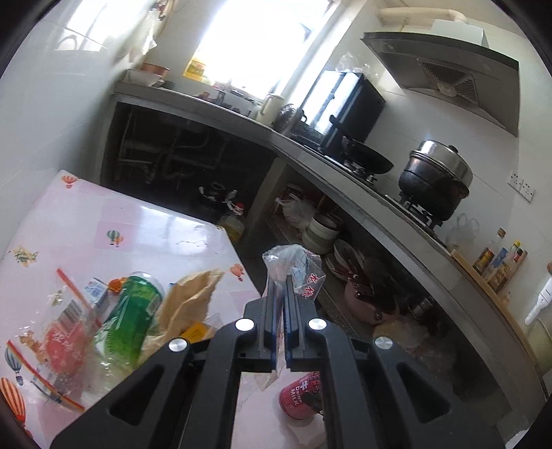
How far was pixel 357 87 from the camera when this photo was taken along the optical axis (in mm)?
1021

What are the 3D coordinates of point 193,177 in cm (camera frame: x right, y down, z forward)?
(-60.8, -40.4, 144.5)

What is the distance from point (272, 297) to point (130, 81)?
125.1 centimetres

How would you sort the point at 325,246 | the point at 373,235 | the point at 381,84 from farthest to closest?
the point at 381,84 > the point at 325,246 > the point at 373,235

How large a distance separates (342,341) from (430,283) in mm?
573

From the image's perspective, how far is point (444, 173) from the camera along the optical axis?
1.781 ft

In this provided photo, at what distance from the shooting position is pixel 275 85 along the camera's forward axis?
1517 mm

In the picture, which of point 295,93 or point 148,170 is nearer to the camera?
point 148,170

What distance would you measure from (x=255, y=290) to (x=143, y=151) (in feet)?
4.620

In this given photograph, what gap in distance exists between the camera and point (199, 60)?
114.3 centimetres

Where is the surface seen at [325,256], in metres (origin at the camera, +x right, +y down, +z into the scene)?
(0.243, 0.113, 1.007)

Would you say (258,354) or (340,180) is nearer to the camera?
(258,354)

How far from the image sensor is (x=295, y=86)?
1528 mm

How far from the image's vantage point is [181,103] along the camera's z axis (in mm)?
872

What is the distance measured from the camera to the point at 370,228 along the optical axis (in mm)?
653

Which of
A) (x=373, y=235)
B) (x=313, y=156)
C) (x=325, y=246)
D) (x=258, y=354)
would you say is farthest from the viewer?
(x=325, y=246)

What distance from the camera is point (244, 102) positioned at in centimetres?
144.5

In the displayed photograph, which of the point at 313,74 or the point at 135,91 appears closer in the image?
the point at 135,91

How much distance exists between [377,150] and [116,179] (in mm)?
1905

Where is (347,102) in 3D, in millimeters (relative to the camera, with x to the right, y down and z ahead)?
(441, -800, 1072)

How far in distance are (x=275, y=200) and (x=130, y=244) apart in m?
0.810

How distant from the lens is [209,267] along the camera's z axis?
0.463m

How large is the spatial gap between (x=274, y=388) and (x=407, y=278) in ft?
2.758
